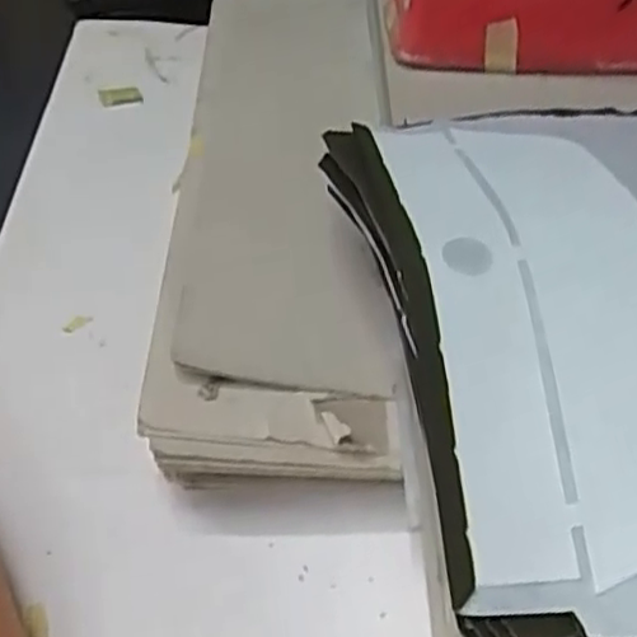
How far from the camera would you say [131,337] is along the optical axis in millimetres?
403

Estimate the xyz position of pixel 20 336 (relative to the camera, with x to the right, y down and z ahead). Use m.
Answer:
(-0.147, 0.009, 0.409)

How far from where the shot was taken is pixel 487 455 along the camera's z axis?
0.853 ft

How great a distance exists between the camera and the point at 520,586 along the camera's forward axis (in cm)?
24.8

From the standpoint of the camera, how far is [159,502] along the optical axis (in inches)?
13.92

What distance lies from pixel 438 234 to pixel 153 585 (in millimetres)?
181

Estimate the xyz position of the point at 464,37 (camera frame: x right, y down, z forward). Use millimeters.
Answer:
(82, -157, 455)

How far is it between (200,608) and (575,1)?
36.3 centimetres

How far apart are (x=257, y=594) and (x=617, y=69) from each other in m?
0.356

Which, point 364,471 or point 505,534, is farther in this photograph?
point 364,471

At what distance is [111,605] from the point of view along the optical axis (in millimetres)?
330

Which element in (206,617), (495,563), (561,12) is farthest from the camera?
(561,12)

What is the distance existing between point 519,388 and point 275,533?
0.447 ft

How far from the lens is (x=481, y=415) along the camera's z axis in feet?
0.869

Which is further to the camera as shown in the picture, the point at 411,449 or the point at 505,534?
the point at 411,449

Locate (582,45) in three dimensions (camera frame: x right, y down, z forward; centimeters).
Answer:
(15.1, -15.6, 46.3)

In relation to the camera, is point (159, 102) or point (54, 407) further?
point (159, 102)

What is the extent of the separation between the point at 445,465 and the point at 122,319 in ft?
0.678

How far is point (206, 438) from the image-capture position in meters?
0.335

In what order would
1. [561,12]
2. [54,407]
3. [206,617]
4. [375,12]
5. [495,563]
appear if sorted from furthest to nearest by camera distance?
[375,12] > [561,12] > [54,407] > [206,617] > [495,563]

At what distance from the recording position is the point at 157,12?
0.596 meters

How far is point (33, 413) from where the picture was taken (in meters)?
0.384

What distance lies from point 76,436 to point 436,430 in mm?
185
